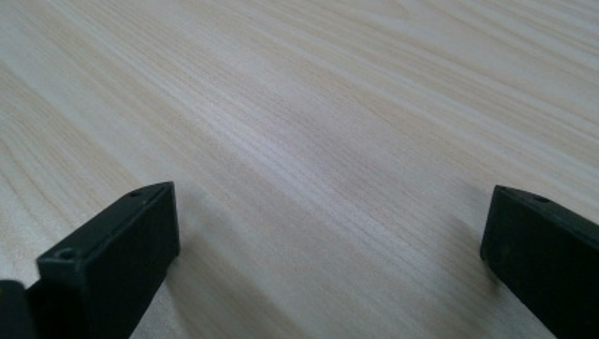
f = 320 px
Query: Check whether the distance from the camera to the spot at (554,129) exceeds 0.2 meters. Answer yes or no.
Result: no
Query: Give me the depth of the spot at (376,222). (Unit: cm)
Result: 10.2
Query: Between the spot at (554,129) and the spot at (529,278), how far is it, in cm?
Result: 7.7
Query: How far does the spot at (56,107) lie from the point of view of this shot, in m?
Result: 0.122
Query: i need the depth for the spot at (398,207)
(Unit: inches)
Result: 4.1
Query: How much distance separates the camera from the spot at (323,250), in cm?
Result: 9.8
